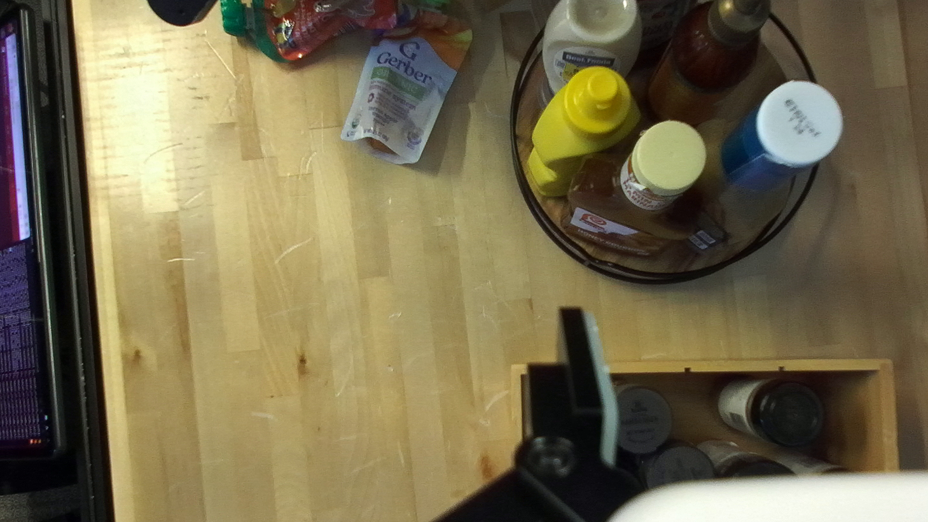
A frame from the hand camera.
width of the white lid at (x=800, y=111)?
I'd put it at 0.042 m.
From this vantage point, how far off is the white lid at (x=800, y=111)?
It's 0.320 m away.
